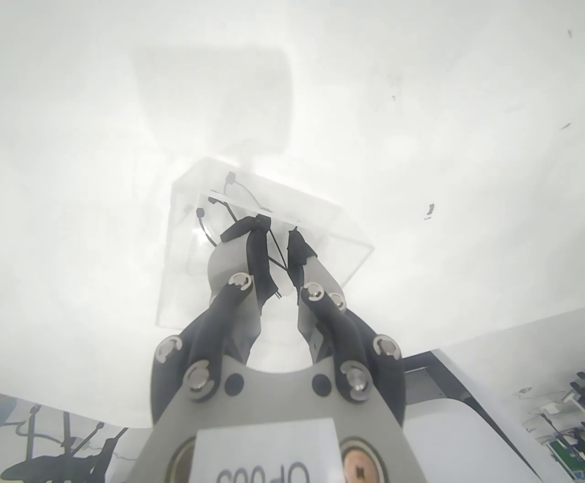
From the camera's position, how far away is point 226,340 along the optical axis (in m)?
0.07

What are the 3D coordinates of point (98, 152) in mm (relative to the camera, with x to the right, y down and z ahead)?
(-95, -45, 106)

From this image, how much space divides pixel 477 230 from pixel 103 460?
272.5 cm

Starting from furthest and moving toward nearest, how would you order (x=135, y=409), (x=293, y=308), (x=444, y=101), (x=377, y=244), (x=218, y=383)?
(x=135, y=409)
(x=293, y=308)
(x=377, y=244)
(x=444, y=101)
(x=218, y=383)

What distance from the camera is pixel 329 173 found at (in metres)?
0.12

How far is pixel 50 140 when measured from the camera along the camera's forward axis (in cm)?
10.2

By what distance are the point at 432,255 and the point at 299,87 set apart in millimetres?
155

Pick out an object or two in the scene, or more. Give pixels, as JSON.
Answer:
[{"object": "clear plastic box", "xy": [347, 238]}]

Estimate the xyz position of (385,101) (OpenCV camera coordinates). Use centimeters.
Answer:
(5.2, -6.9, 10.2)

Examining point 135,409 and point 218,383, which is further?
point 135,409

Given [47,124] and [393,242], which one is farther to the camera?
[393,242]

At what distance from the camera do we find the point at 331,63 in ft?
0.30

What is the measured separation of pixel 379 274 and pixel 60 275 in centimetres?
24.3

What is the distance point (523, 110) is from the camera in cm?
10.9

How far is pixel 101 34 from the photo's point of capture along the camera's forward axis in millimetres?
83

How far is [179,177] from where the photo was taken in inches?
4.56

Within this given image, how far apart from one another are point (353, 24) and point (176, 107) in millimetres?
86

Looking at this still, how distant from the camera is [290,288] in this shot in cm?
17.2
